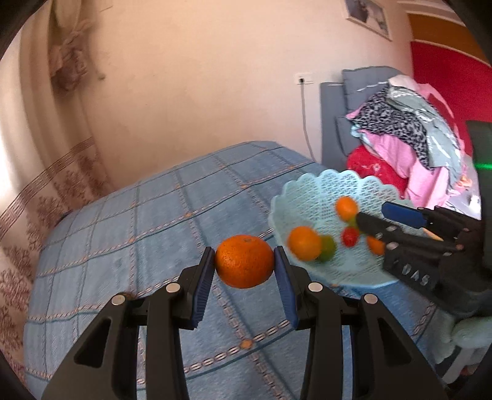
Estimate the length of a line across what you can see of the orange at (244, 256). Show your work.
Physical size ~ 3.4 cm
Edges: (242, 234), (247, 288)
Apparent size = sqrt((247 - 242)**2 + (288 - 234)**2) = 54 px
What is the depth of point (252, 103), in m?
1.164
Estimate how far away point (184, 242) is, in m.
0.300
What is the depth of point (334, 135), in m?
1.386
